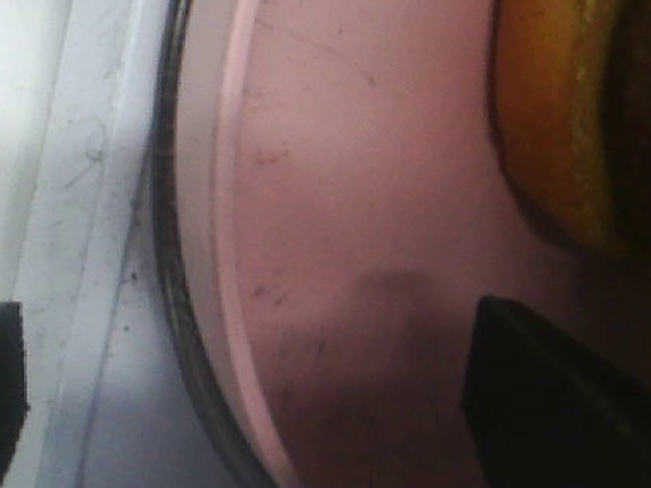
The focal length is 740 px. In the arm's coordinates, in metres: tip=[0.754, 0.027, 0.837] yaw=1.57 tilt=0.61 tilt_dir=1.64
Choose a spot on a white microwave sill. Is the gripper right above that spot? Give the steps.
White microwave sill: pixel (105, 204)
Spot straight below the gripper: (165, 291)
Offset right in the picture ≈ -0.010 m
Offset up in the picture ≈ 0.019 m
Picture right, in the arm's axes = (cos(yaw), sin(yaw)) = (cos(1.57), sin(1.57)) = (0.001, 1.000)
Picture up, in the arm's axes = (-sin(yaw), cos(yaw)) = (-1.000, 0.001)
Move = offset right * picture right + offset up * picture up = -0.010 * (0.001, 1.000) + 0.019 * (-1.000, 0.001) = (-0.019, -0.010) m
Target = tip + move = (0.754, 0.027) + (-0.019, -0.010) = (0.735, 0.017) m
Distance to move = sqrt((-0.019)^2 + (-0.010)^2) = 0.021 m
Lined up (within 0.02 m)? 0.021 >= 0.02, so no
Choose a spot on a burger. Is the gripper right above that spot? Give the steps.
Burger: pixel (606, 54)
Spot straight below the gripper: (165, 291)
Offset right in the picture ≈ 0.085 m
Offset up in the picture ≈ 0.041 m
Picture right, in the arm's axes = (cos(yaw), sin(yaw)) = (cos(1.57), sin(1.57)) = (0.001, 1.000)
Picture up, in the arm's axes = (-sin(yaw), cos(yaw)) = (-1.000, 0.001)
Move = offset right * picture right + offset up * picture up = 0.085 * (0.001, 1.000) + 0.041 * (-1.000, 0.001) = (-0.041, 0.085) m
Target = tip + move = (0.754, 0.027) + (-0.041, 0.085) = (0.713, 0.112) m
Distance to move = sqrt((-0.041)^2 + 0.085^2) = 0.094 m
Lined up (within 0.02 m)? 0.094 >= 0.02, so no
